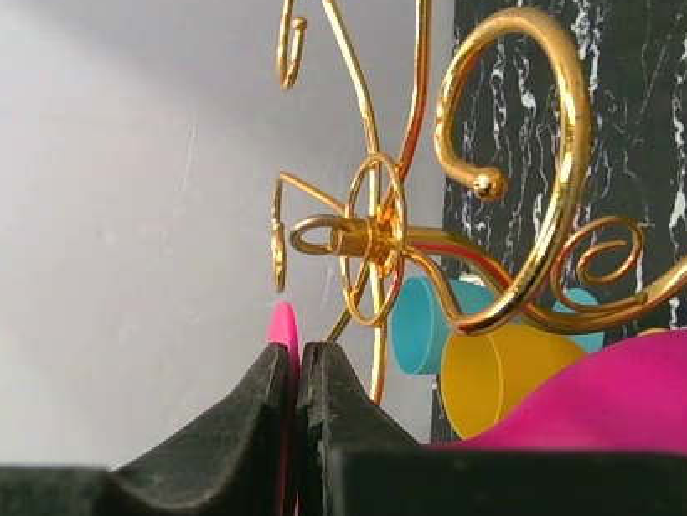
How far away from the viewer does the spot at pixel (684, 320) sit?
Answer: Seen from the camera, the spot at pixel (684, 320) lies at a depth of 48.2 cm.
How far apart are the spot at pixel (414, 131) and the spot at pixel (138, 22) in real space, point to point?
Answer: A straight line from the spot at pixel (414, 131) to the spot at pixel (138, 22) would be 66.5 cm long.
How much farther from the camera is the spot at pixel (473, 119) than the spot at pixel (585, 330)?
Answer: Along the optical axis, the spot at pixel (473, 119) lies beyond the spot at pixel (585, 330) by 54.1 cm.
